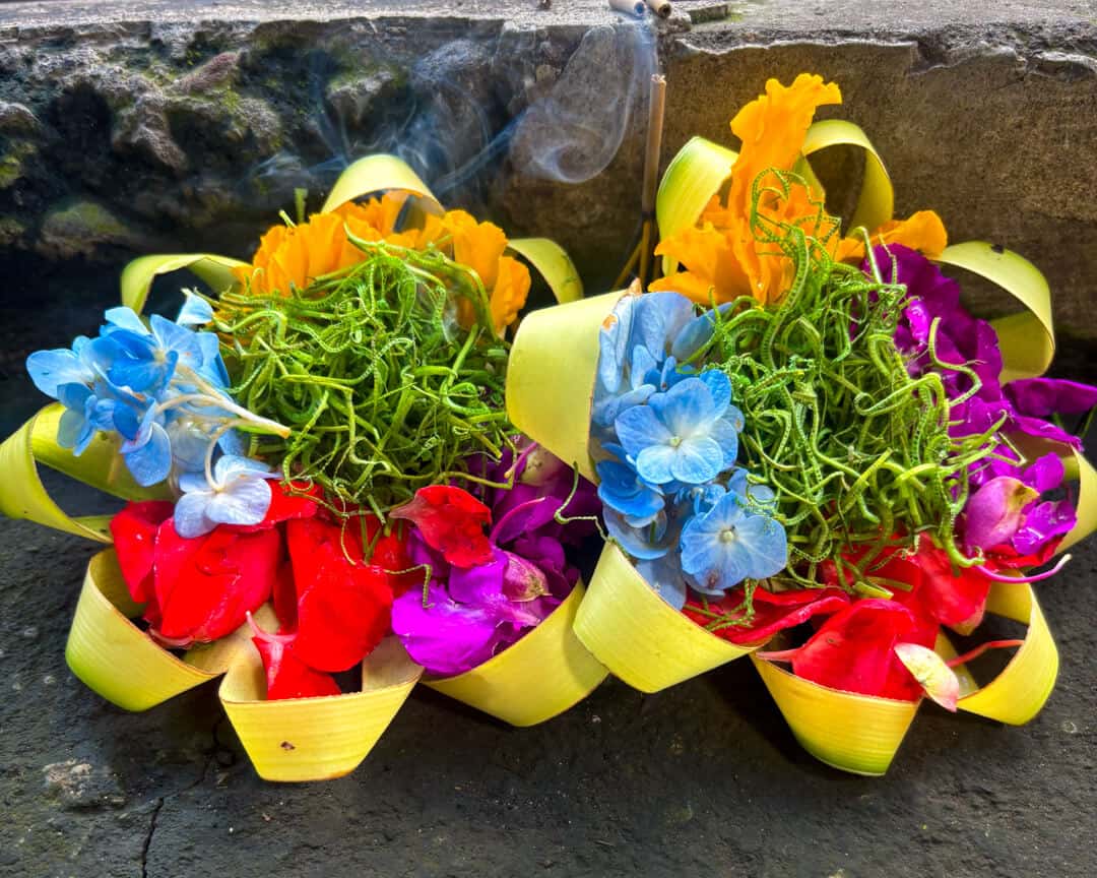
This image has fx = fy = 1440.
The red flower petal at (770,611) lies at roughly 38.2 cm from the camera.
